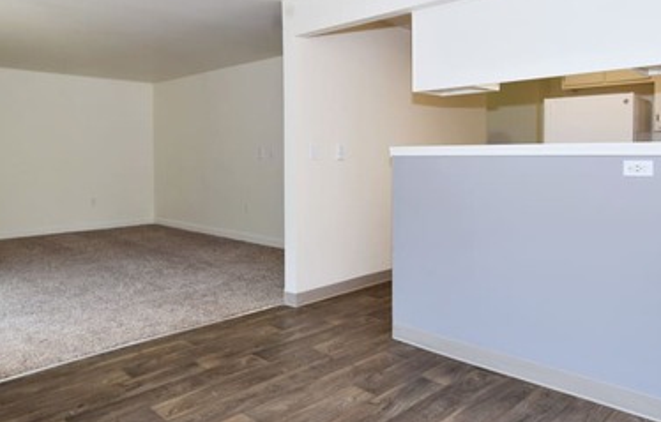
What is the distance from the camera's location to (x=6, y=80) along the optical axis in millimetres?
6949

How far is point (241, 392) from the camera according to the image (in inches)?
106

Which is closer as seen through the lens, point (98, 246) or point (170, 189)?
point (98, 246)

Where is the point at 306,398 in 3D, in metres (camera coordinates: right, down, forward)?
(-0.12, 0.91, 2.64)

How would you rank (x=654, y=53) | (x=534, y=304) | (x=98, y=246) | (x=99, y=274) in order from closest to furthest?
(x=654, y=53) → (x=534, y=304) → (x=99, y=274) → (x=98, y=246)

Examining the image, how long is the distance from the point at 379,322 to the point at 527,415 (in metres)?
1.36

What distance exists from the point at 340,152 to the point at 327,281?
1.07 meters

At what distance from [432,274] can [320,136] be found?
1.50 metres

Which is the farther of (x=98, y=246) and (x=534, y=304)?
(x=98, y=246)

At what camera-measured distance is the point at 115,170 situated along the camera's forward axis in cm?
819

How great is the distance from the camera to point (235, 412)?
2499mm

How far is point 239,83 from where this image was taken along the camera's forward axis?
22.5 feet

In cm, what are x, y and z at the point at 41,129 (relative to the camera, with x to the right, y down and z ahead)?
(-428, -122, 734)

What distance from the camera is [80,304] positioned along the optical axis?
4073 mm

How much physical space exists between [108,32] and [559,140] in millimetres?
4559

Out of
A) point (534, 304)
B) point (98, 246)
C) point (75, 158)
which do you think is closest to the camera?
point (534, 304)

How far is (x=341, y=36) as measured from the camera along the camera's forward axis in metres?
4.13

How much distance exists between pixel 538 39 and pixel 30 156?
23.6ft

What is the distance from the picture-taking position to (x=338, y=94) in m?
4.18

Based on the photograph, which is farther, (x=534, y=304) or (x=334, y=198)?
(x=334, y=198)

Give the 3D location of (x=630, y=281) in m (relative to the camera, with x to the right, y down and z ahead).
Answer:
(1.40, 0.32, 2.47)

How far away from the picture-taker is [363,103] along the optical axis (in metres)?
4.38

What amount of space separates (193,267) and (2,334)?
2.06 m
